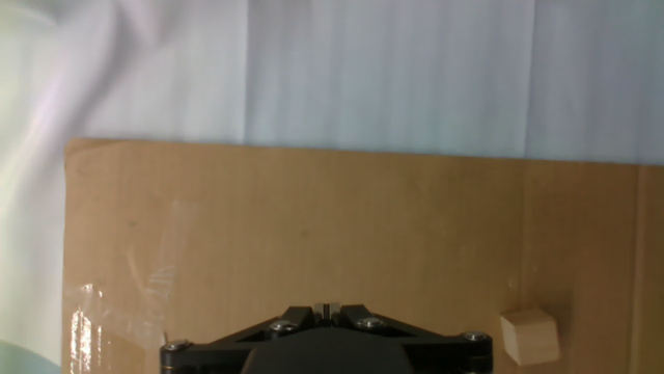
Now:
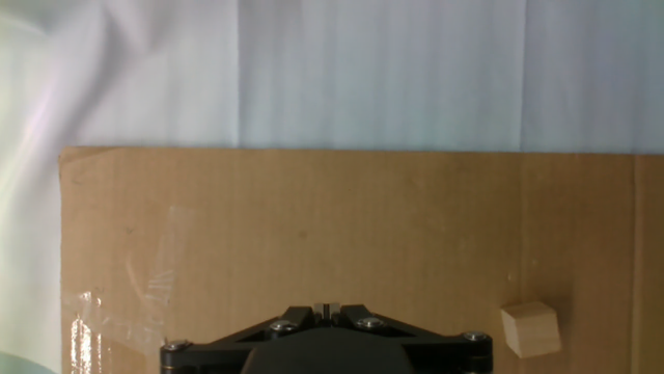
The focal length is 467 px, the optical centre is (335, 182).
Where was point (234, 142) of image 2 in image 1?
[240, 139]
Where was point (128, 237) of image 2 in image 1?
[130, 230]
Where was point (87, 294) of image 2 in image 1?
[89, 286]
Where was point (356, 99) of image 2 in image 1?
[362, 100]
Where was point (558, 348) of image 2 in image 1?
[557, 357]
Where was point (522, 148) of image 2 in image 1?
[526, 154]
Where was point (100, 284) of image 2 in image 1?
[101, 276]
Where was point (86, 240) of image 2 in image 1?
[89, 232]
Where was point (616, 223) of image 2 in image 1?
[619, 233]
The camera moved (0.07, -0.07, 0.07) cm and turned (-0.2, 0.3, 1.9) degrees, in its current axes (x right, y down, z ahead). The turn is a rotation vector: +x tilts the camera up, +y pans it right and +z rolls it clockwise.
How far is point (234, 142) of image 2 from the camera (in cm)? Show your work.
In image 1: (240, 139)
Lens distortion: small
Corrected for the turn = (240, 139) rotated by (0.2, -0.3, -1.9) degrees = (236, 141)
Parallax in x = 236 − 234 = 2 px, too small to triangulate
Depth by eye ≈ 35.7 cm
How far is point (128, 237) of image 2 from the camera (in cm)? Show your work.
In image 1: (130, 230)
Lens distortion: small
Corrected for the turn = (130, 230) rotated by (0.2, -0.3, -1.9) degrees = (129, 235)
Parallax in y = 235 − 237 = -2 px, too small to triangulate
Depth by eye ≈ 35.3 cm
